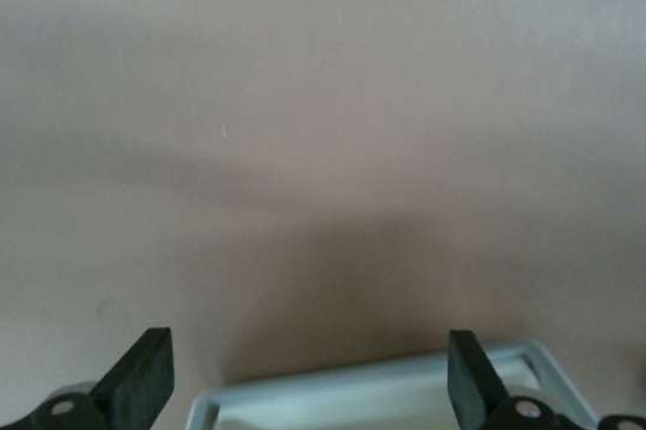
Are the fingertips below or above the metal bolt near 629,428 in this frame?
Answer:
Above.
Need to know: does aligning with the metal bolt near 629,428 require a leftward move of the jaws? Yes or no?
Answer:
No.
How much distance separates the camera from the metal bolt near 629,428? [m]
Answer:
0.095
